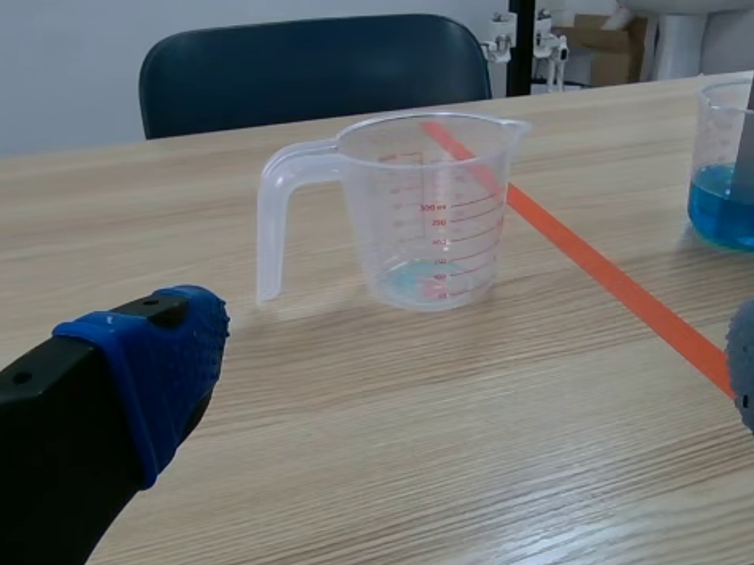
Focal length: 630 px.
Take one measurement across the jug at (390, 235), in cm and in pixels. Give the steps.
Real size ≈ 10.6 cm
Opposite edges: (387, 302), (397, 115)
Size in pixels = sqrt((397 - 387)^2 + (302 - 115)^2) = 187 px
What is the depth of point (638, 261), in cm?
37.9
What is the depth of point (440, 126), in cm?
34.6
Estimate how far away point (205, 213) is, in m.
0.46
